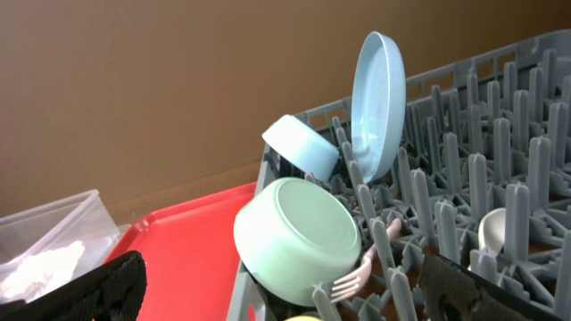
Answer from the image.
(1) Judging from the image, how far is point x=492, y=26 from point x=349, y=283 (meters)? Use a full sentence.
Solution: Taking depth into account, point x=492, y=26 and point x=349, y=283 are 0.565 meters apart.
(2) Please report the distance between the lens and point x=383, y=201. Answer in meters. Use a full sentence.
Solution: From where the picture was taken, point x=383, y=201 is about 0.368 meters away.
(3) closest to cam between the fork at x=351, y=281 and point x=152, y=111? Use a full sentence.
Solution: Of the fork at x=351, y=281 and point x=152, y=111, the one in front from the camera's view is the fork at x=351, y=281.
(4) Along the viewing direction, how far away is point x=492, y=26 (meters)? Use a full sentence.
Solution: From the viewpoint of this photo, point x=492, y=26 is 0.524 meters away.
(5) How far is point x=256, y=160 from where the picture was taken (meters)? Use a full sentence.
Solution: Point x=256, y=160 lies at roughly 0.650 meters from the camera.
